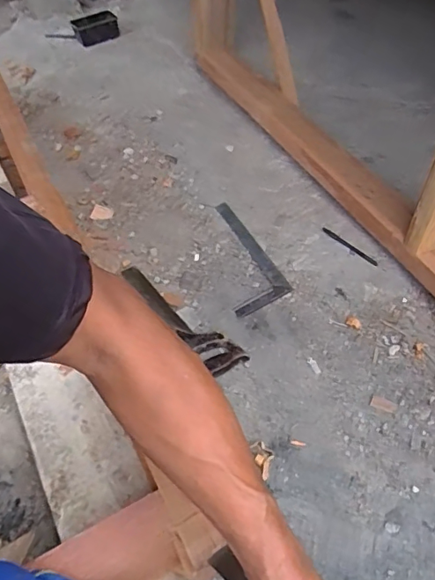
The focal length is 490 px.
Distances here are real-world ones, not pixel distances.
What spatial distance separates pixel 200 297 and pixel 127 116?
0.664 metres

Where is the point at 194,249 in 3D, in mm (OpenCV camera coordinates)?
(-40, -85, 1050)

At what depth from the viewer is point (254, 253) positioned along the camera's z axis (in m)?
1.008

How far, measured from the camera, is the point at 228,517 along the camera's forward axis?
0.362 m

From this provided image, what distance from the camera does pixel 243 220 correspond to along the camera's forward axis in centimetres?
108.5

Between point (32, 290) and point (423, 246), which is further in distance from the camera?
point (423, 246)

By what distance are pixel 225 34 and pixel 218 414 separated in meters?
1.299

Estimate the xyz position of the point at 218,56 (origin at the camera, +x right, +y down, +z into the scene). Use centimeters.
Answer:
(1.5, -67.7, 145.3)

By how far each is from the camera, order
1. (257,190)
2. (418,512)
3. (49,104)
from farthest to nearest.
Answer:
1. (49,104)
2. (257,190)
3. (418,512)

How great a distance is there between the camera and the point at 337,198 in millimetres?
1042

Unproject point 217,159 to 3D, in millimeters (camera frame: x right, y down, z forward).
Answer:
(10, -315, 1209)

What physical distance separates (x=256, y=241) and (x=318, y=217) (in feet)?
0.474

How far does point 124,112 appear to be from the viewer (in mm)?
1388

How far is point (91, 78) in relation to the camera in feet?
4.934

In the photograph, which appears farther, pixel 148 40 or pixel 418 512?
pixel 148 40

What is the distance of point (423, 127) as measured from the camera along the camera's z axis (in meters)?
1.285

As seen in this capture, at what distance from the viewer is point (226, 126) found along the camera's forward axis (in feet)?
4.157

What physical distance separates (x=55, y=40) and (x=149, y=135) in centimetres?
60.9

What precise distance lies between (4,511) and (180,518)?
1.074 ft

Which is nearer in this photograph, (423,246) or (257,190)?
(423,246)

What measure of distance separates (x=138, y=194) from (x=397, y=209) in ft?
1.919

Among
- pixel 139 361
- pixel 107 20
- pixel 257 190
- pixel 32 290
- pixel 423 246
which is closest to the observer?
pixel 32 290

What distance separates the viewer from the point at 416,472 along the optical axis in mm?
694
